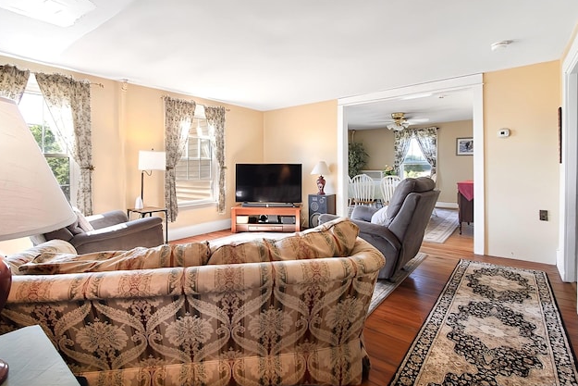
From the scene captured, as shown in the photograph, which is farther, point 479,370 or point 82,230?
point 82,230

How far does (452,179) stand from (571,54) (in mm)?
5557

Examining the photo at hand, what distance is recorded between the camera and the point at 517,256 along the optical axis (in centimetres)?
361

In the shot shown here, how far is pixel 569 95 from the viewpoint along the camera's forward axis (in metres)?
2.86

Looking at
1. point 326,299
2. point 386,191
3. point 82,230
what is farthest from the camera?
point 386,191

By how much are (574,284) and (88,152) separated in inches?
214

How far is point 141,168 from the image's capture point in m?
3.91

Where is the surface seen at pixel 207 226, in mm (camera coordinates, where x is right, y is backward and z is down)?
(-1441, -5297, 589)

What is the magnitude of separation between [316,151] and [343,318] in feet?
14.1

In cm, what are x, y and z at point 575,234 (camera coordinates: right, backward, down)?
(277, -288, 40)

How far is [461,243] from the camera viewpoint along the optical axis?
4.36 m

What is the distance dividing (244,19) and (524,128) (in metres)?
3.39

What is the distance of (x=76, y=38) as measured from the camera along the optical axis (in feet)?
8.88

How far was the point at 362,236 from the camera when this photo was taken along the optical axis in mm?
2961

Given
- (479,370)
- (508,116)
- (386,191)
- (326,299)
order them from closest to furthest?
1. (326,299)
2. (479,370)
3. (508,116)
4. (386,191)

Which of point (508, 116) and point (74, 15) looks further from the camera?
point (508, 116)

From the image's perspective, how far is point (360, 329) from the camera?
1537mm

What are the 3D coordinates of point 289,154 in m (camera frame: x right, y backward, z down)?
(0.00, -5.88, -0.77)

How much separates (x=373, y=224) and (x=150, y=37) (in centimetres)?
269

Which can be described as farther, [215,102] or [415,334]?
[215,102]

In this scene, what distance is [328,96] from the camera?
5.03 m

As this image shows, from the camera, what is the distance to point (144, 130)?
432 centimetres

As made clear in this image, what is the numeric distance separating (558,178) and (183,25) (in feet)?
13.7
